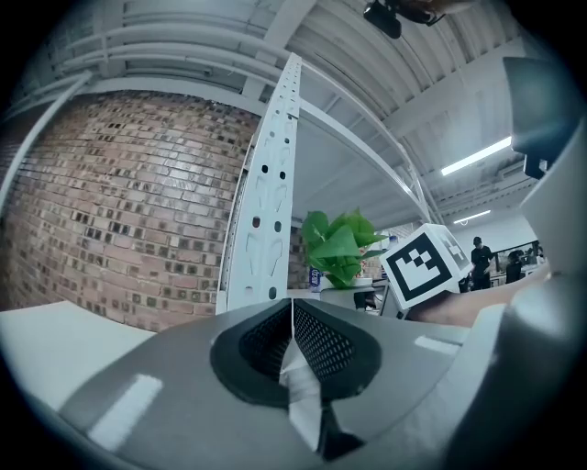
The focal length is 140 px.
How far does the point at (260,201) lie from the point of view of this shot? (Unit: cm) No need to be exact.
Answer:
Maybe 13 cm.
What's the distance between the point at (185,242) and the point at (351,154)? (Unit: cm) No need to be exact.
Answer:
It comes to 76 cm.
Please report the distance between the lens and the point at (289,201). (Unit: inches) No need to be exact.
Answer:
I'd estimate 6 in.
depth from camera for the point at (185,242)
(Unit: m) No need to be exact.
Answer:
0.56 m or so.
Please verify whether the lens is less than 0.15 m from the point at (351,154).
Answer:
no
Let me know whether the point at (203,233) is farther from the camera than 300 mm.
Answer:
yes
